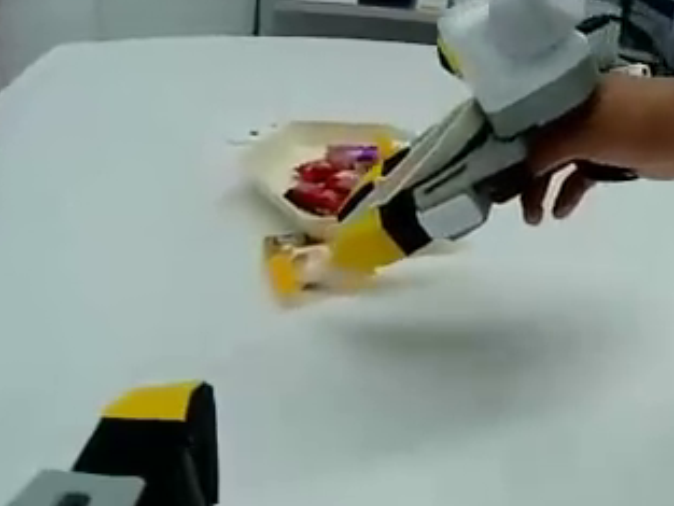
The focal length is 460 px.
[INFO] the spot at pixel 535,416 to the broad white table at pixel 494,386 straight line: 33 millimetres
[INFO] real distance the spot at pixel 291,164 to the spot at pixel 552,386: 335 millimetres
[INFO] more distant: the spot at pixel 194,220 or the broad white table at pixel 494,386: the spot at pixel 194,220
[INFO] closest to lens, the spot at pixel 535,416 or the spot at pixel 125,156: the spot at pixel 535,416
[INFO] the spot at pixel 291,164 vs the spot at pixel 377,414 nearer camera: the spot at pixel 377,414
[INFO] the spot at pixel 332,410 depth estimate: 256 millimetres
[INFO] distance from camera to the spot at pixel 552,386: 266 millimetres
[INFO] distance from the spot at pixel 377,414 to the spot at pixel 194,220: 237 millimetres
